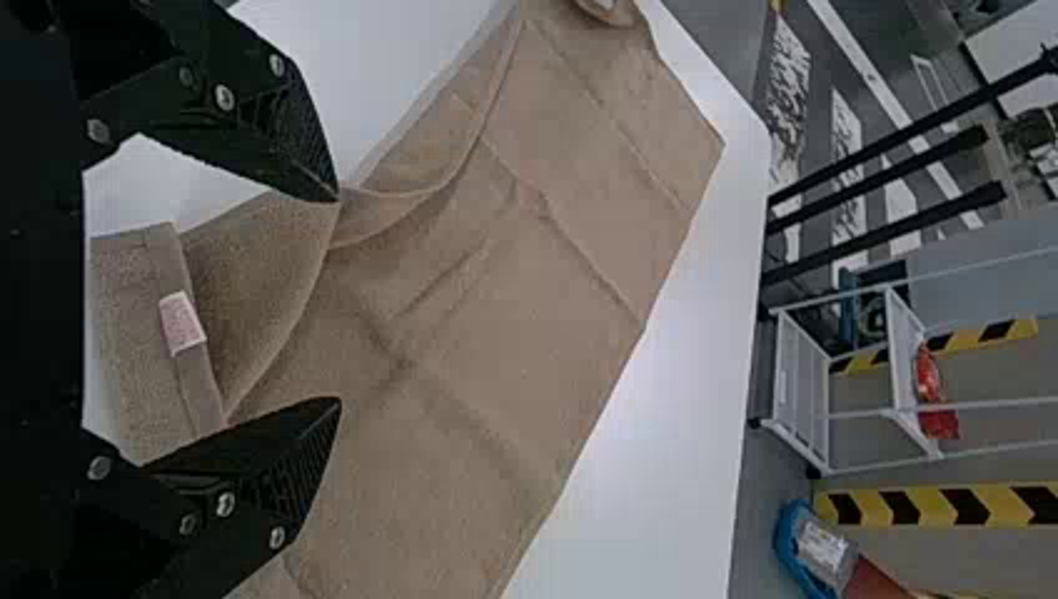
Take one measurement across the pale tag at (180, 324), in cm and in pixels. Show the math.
Physical size ≈ 3.2 cm
Endpoints: (169, 294), (189, 348)
Size in pixels = √((189 − 169)² + (348 − 294)²) = 58 px
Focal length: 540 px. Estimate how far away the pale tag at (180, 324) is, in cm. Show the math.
Depth = focal length × physical size ÷ size in pixels = 540 × 3.2 ÷ 58 = 29.8 cm
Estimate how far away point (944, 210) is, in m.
1.805
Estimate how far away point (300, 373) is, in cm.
32.6
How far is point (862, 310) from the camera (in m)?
2.500
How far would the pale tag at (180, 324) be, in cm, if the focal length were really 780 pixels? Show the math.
Depth = focal length × physical size ÷ size in pixels = 780 × 3.2 ÷ 58 = 43.0 cm
